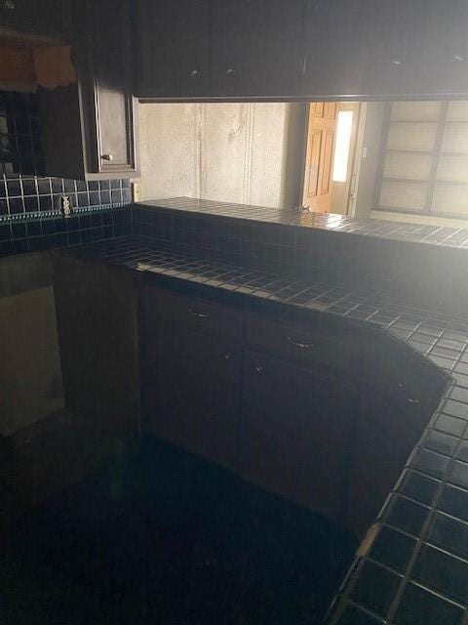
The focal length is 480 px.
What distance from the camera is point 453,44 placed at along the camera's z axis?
152 centimetres

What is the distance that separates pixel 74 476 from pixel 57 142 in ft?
4.88

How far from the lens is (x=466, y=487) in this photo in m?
0.79

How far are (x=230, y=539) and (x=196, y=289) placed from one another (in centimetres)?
99

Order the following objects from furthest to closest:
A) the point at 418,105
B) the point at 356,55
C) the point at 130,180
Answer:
the point at 418,105
the point at 130,180
the point at 356,55

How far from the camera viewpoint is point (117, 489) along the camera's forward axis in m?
2.06

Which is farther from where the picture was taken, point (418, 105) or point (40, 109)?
point (418, 105)

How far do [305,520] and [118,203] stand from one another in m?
1.86

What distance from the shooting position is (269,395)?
1900 mm

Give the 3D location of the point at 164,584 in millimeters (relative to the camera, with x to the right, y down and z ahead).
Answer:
(-238, 927, 1634)

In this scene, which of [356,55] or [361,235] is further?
[361,235]

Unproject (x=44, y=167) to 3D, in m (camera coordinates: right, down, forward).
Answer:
(-0.87, -0.67, 2.20)

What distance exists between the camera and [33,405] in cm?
243

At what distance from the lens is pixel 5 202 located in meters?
2.13

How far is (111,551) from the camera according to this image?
1.76 m

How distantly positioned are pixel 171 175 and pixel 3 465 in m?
1.83

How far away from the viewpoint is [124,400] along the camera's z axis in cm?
233

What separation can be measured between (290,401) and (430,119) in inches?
173

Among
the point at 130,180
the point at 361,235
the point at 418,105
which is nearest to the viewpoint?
the point at 361,235

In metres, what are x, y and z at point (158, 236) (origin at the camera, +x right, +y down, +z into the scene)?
(-0.42, -0.42, 2.68)

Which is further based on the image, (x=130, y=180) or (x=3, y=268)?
(x=130, y=180)

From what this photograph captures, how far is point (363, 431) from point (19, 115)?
6.38 ft

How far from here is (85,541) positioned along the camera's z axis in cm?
180
